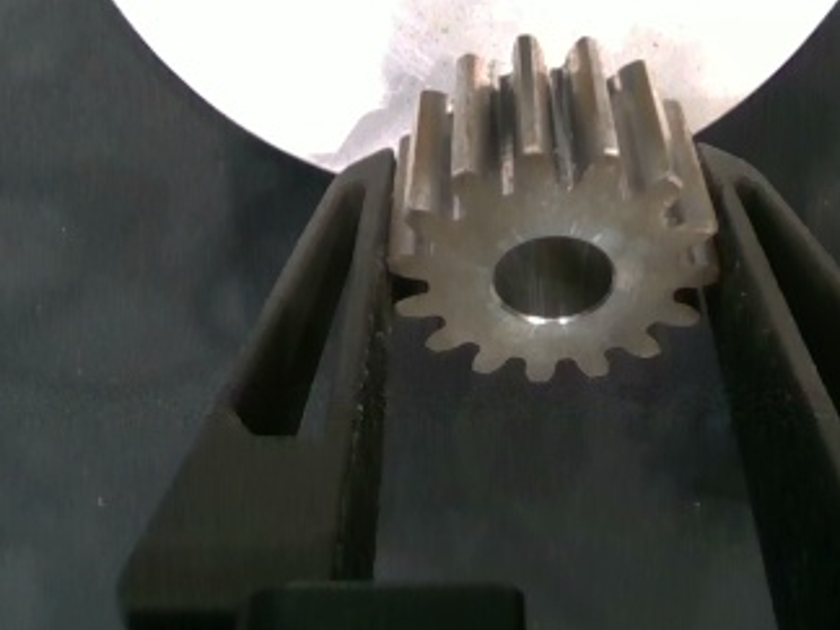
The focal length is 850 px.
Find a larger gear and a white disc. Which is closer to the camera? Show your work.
Larger gear: at (550, 200), depth ≈ 10.0 cm
White disc: at (304, 9), depth ≈ 13.8 cm
Compare the depths: 10.0 < 13.8
Closer: larger gear
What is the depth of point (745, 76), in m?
0.138
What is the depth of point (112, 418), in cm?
18.4
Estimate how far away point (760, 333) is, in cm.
9.0
